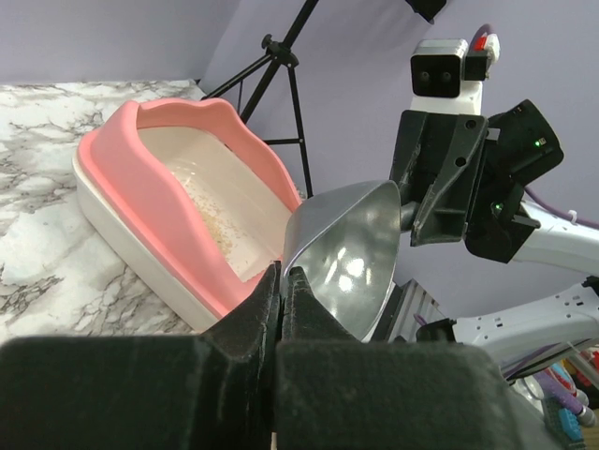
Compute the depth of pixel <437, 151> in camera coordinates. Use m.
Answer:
0.309
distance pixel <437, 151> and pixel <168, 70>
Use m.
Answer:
0.723
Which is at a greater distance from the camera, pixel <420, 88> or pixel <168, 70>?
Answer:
pixel <168, 70>
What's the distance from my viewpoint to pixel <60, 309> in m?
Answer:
0.403
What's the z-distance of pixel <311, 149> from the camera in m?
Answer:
0.891
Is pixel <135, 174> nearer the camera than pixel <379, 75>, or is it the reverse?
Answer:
pixel <135, 174>
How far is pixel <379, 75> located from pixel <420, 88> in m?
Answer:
0.491
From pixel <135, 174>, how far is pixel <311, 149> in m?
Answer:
0.533
